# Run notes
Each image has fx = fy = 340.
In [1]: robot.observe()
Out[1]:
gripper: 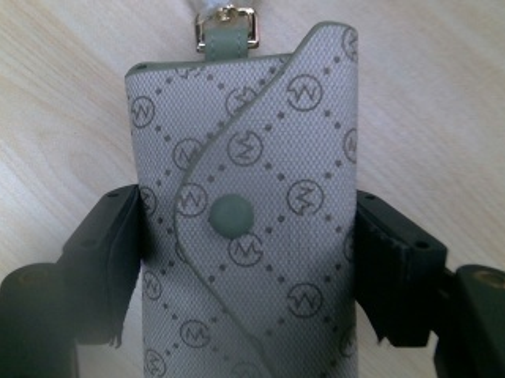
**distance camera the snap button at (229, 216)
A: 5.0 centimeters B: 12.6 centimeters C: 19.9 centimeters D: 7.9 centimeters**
D

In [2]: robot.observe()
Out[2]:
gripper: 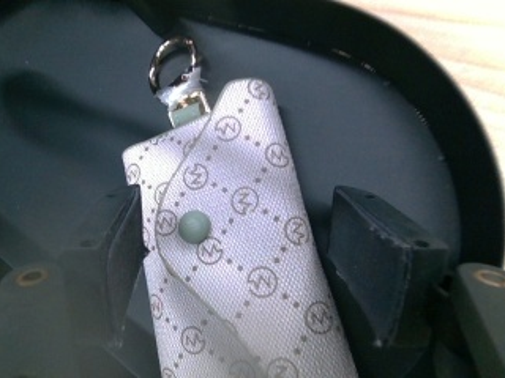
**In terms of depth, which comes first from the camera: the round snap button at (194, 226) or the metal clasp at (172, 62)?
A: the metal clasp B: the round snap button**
B

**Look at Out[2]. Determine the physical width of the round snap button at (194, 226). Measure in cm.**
1.0 centimeters

